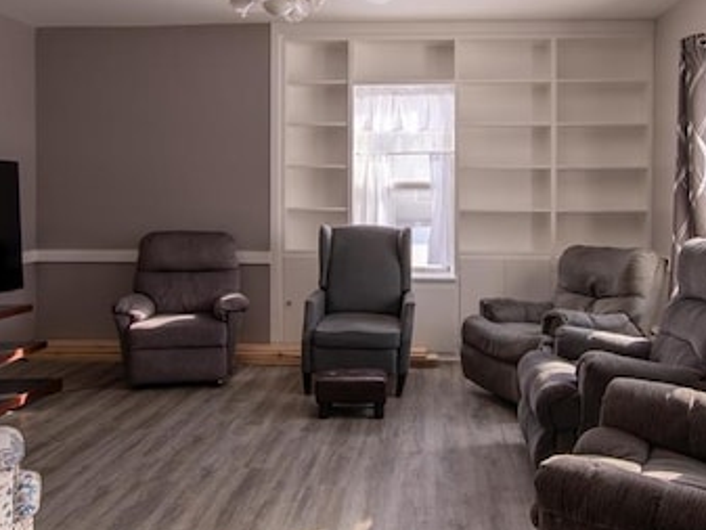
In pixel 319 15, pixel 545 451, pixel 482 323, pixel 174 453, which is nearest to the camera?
pixel 545 451

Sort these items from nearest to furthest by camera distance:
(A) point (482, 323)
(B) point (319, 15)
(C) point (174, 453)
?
1. (C) point (174, 453)
2. (A) point (482, 323)
3. (B) point (319, 15)

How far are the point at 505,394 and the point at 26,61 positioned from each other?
4.45 m

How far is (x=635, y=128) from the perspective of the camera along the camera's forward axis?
18.8 ft

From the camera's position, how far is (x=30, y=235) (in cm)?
610

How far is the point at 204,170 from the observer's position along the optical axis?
235 inches

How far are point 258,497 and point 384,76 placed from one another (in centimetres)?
371

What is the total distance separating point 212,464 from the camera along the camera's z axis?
369cm

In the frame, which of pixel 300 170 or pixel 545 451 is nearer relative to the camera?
pixel 545 451

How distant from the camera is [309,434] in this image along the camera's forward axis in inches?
162

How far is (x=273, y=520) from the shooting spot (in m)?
3.03

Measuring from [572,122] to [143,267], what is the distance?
11.2 feet

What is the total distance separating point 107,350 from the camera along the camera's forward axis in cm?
608

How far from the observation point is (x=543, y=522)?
186cm

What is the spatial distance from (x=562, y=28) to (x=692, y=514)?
4.70 m

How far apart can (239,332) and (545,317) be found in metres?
2.50

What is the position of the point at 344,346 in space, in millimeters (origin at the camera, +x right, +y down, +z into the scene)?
(-47, 509, 4760)

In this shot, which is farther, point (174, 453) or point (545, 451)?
point (174, 453)

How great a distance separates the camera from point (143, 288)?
18.3ft

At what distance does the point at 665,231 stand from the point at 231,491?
12.1 feet

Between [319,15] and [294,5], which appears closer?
[294,5]

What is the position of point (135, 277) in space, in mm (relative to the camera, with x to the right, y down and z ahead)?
(-1644, 89, 5786)

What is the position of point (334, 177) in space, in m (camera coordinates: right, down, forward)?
(-0.15, -0.72, 6.13)
